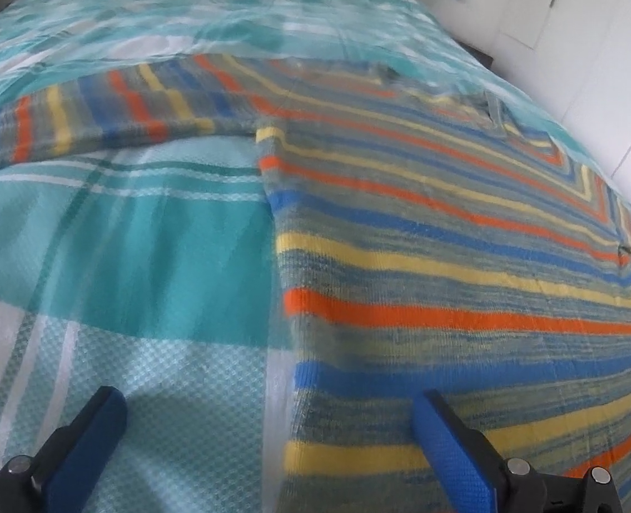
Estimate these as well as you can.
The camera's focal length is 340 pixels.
Input: Guess how far the point at (x=264, y=321) is from the lens.
A) 408 mm
B) 221 mm
C) 755 mm
D) 119 mm
Output: D
Input: Guess how far the striped sweater at pixel (x=438, y=272) is from the lens.
A) 153 mm
B) 288 mm
C) 541 mm
Output: A
Input: Guess how far the point at (x=393, y=412) is from the lens.
A) 157 mm
B) 68 mm
C) 103 mm
D) 44 mm
Output: C
Input: Guess how far the point at (x=425, y=214) is from the lens.
A) 104 mm
B) 60 mm
C) 181 mm
Output: C
Input: Guess how far the point at (x=323, y=279) is from the lens.
A) 404 mm
B) 129 mm
C) 715 mm
D) 229 mm
Output: B
